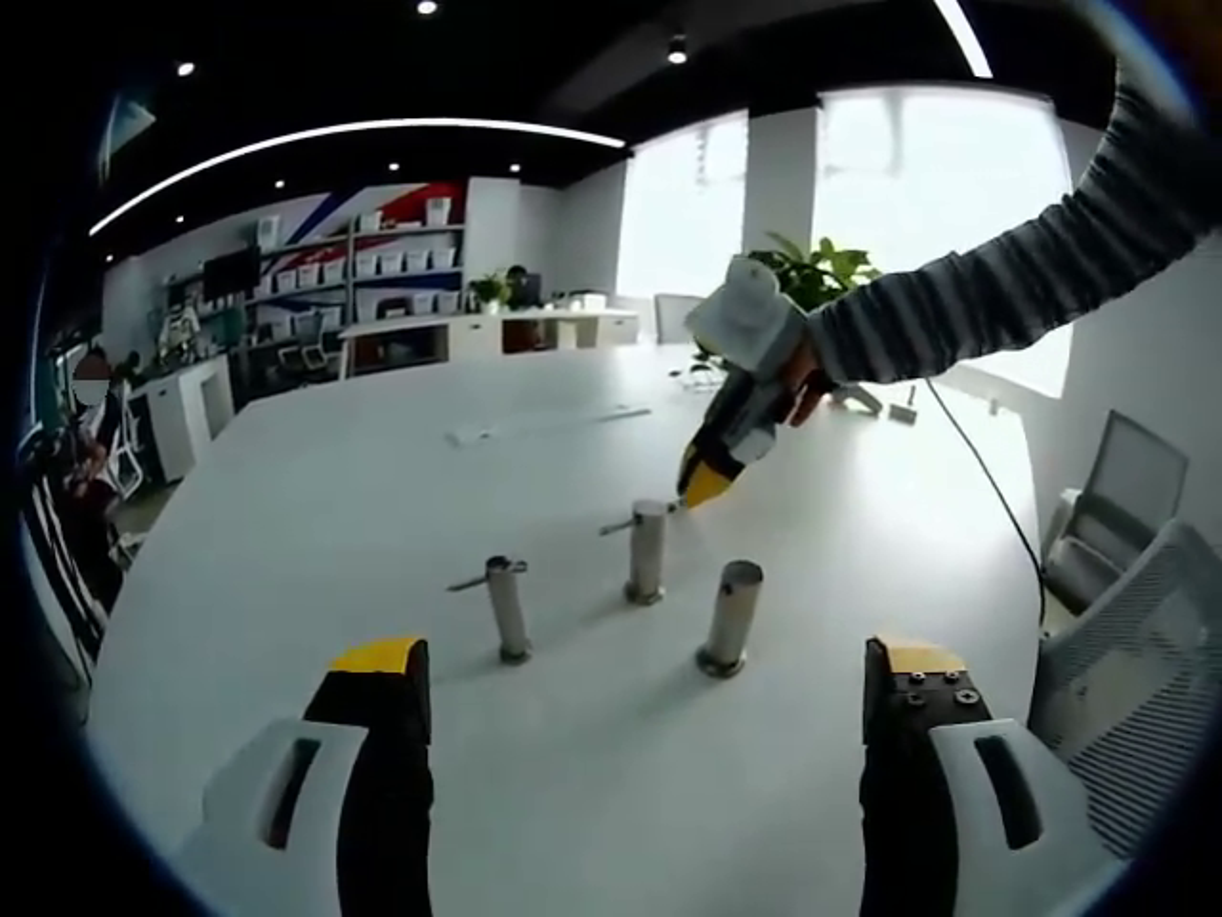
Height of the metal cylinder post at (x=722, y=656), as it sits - 0.065 metres
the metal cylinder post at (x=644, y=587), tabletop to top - 0.065 metres
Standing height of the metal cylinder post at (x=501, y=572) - 0.064 metres
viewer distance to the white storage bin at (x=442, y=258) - 4.185 metres
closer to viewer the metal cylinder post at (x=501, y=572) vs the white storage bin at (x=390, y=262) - the metal cylinder post
